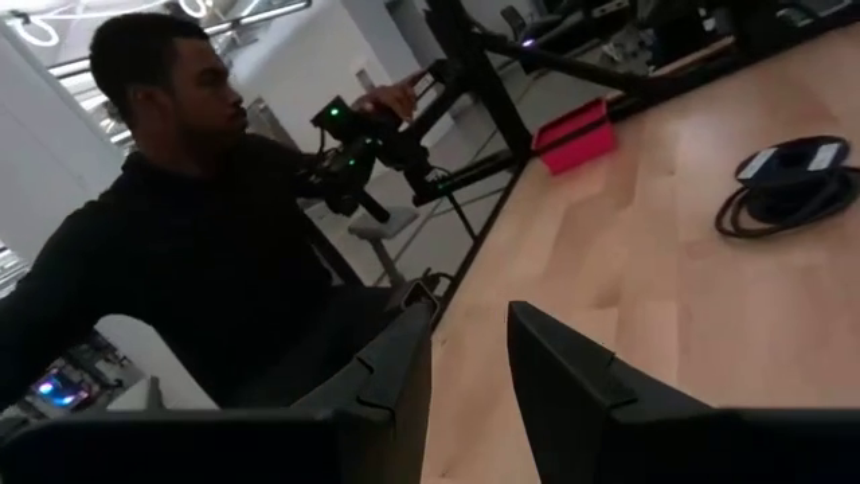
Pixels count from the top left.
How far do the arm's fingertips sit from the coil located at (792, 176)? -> The gap is 31.7 cm.
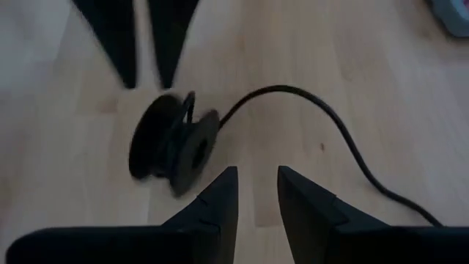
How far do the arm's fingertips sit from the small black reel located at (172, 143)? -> The gap is 6.8 cm.
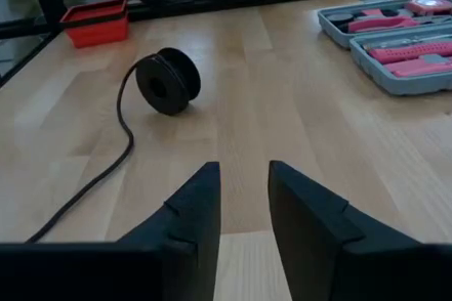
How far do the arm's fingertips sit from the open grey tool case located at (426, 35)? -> The gap is 43.7 cm.
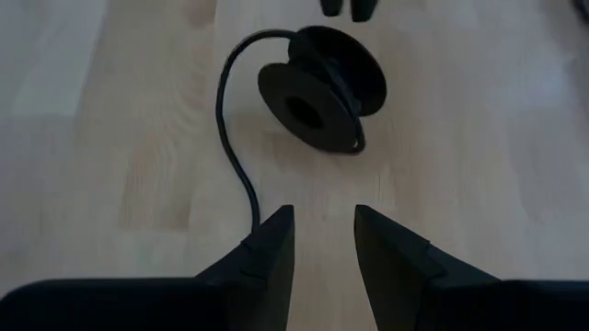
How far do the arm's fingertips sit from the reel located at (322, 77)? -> The gap is 7.0 cm.
